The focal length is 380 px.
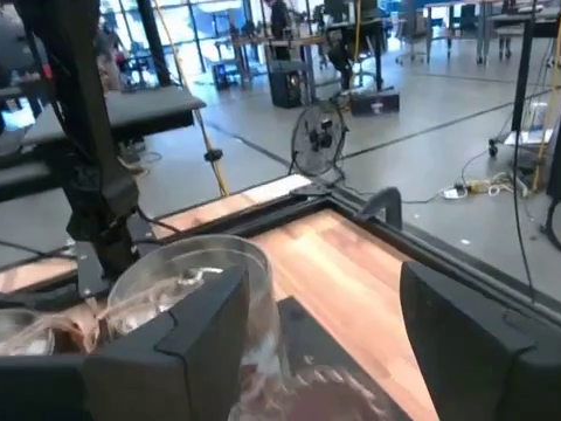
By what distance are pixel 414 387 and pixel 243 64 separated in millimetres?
5648

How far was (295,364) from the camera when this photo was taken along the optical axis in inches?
9.41

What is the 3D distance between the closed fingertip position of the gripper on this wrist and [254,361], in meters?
0.082

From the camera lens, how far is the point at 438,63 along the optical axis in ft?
18.889

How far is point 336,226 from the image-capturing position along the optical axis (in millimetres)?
652

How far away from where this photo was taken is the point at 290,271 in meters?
0.553

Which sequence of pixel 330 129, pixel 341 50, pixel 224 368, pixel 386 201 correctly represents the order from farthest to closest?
pixel 341 50, pixel 330 129, pixel 386 201, pixel 224 368

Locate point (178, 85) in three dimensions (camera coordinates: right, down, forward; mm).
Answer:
(-392, -479, 1477)

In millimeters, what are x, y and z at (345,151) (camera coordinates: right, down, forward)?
(637, -575, 3703)

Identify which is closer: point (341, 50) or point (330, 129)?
point (330, 129)

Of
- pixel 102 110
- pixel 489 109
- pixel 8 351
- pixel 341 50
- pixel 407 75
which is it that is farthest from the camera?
pixel 407 75

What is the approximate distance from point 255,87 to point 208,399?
20.654 feet

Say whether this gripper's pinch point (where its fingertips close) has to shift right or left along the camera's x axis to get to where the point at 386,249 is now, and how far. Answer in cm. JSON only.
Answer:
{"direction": "right", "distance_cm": 14.7}

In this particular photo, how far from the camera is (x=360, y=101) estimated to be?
4.744 meters

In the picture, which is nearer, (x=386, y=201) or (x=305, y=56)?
(x=386, y=201)

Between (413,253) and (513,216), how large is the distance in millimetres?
2111

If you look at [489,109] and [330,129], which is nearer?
[330,129]

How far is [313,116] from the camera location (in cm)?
319.9

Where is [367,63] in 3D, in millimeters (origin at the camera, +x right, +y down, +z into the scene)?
(1214, -2035, 5245)

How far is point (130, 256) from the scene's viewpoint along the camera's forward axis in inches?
22.81

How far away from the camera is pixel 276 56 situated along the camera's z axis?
518.7 cm

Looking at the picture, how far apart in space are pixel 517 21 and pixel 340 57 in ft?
8.617

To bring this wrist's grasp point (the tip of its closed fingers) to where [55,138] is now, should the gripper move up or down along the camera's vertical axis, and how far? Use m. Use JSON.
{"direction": "up", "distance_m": 0.202}

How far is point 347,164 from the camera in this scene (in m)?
3.439

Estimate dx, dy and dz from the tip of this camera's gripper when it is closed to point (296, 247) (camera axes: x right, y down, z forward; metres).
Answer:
(0.012, 0.039, 0.500)

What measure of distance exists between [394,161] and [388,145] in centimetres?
42.4

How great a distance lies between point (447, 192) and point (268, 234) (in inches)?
91.70
